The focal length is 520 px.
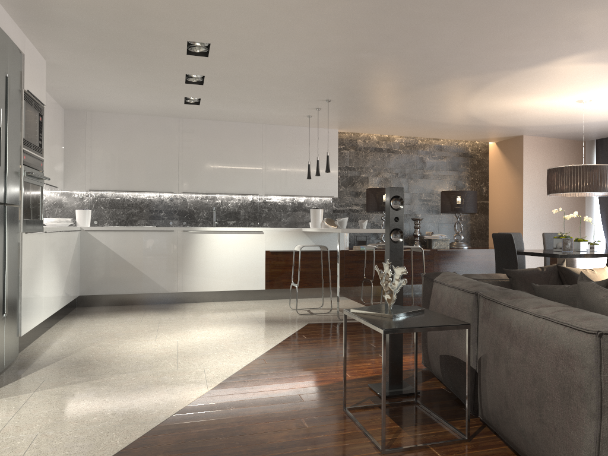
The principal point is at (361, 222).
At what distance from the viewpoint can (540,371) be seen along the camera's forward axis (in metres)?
2.04

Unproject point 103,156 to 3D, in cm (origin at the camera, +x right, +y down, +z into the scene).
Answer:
(-338, -87, 685)

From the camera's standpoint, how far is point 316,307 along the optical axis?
6.57m

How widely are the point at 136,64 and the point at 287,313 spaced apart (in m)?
3.08

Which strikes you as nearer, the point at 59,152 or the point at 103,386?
the point at 103,386

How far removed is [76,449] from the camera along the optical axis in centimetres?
237

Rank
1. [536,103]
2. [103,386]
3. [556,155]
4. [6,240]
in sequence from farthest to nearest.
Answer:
[556,155]
[536,103]
[6,240]
[103,386]

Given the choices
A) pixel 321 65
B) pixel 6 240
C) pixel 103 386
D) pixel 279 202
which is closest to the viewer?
pixel 103 386

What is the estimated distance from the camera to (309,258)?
7395mm

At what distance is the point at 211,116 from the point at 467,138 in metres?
4.07

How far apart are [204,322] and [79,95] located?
9.79ft

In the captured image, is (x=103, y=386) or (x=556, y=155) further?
(x=556, y=155)

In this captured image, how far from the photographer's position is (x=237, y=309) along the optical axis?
21.1 ft

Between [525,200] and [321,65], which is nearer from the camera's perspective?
[321,65]

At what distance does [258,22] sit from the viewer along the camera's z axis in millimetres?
3800

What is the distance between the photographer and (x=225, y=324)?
5410 millimetres

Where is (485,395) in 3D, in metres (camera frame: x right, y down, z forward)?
(0.60, 0.84, 2.55)

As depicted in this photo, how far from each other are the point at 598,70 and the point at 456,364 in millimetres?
3393

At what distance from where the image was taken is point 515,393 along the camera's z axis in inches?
86.5

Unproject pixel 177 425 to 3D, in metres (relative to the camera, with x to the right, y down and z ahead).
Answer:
(-0.94, 1.04, 2.67)

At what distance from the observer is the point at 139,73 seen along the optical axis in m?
5.08

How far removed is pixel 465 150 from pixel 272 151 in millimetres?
3426

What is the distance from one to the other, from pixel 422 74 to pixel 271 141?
10.4 ft
